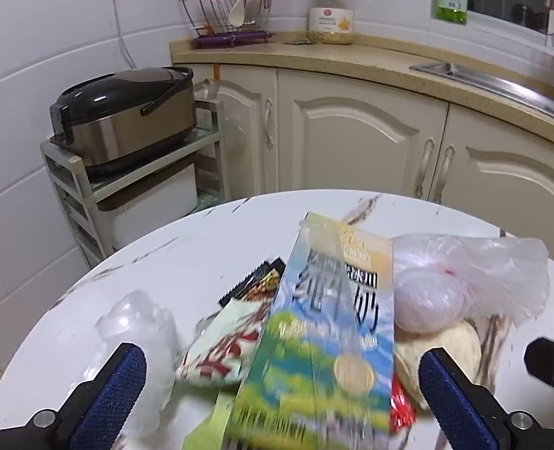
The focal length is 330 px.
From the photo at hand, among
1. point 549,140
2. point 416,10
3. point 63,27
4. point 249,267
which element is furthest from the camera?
point 416,10

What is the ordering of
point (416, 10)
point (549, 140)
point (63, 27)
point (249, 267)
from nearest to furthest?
point (249, 267), point (549, 140), point (63, 27), point (416, 10)

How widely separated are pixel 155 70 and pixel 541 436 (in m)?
0.94

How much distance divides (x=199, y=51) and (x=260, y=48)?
0.20 m

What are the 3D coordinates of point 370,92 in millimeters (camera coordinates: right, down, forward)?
(213, -310, 750)

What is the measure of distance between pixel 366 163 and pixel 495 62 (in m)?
0.69

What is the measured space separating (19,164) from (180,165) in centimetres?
50.0

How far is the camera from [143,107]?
770mm

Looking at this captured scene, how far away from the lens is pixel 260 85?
939mm

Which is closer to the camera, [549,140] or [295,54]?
[549,140]

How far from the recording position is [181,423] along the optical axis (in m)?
0.19

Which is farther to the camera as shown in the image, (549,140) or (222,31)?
(222,31)

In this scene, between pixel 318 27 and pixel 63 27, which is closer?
pixel 63 27

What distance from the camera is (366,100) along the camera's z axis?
30.19 inches

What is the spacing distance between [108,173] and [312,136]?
54.0cm

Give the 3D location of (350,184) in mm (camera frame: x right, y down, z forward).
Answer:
(194, -110, 915)

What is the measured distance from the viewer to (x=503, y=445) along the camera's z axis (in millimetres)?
59

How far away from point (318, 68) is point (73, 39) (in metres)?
0.70

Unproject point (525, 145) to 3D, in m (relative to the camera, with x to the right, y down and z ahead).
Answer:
(0.500, -0.175, 0.565)

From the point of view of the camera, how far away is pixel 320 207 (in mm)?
399

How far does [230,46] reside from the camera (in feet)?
3.45

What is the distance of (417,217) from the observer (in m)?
0.38

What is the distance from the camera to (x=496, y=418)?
0.224 feet
